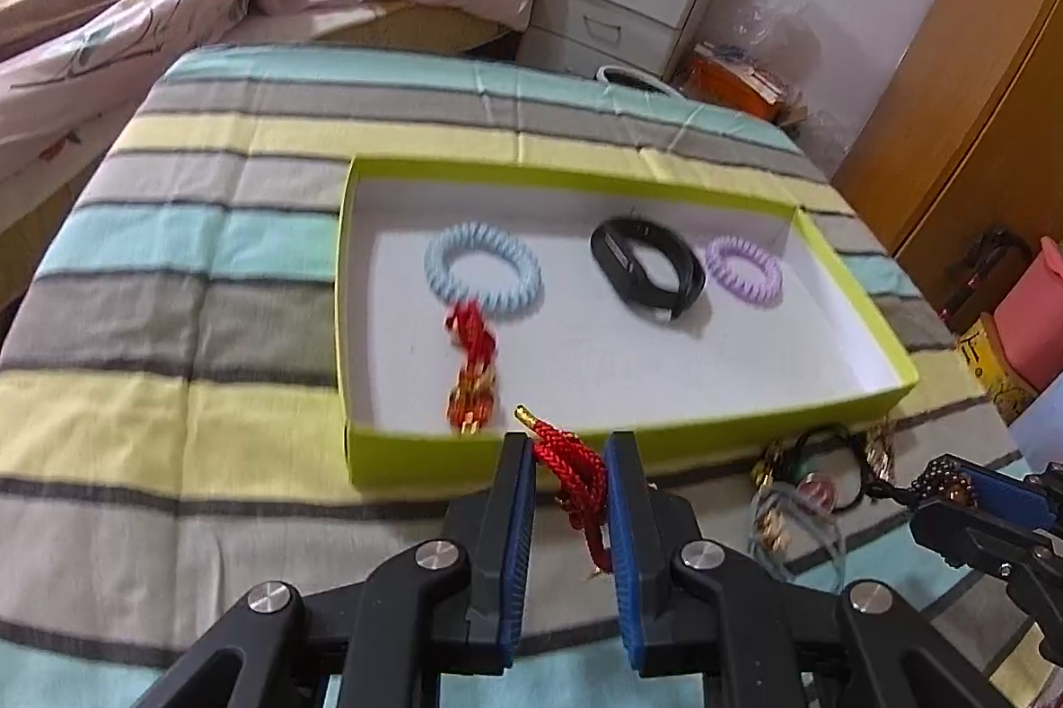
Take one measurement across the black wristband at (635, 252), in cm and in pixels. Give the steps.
Actual size ≈ 6.2 cm
Opposite edges: (605, 222), (690, 307)
Size in the image = sqrt((690 - 605)^2 + (307 - 222)^2) = 120 px
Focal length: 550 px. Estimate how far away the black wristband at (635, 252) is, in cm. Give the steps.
Distance = focal length * actual size / size in the image = 550 * 6.2 / 120 = 28.4 cm
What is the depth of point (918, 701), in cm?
5.0
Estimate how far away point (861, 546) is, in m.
0.209
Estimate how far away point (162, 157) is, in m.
0.240
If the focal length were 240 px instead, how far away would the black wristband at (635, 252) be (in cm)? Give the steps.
Distance = focal length * actual size / size in the image = 240 * 6.2 / 120 = 12.4 cm
